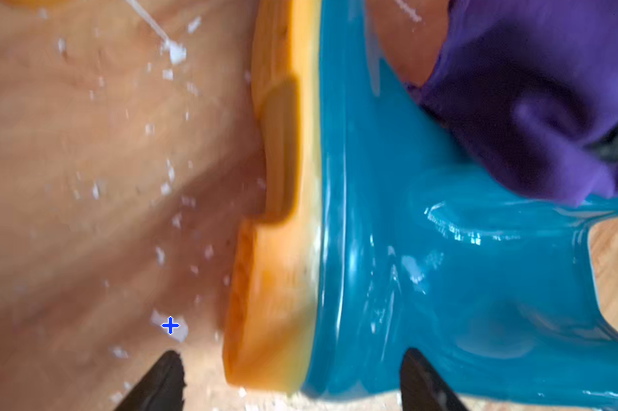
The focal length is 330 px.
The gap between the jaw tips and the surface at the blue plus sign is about 0.09 m.
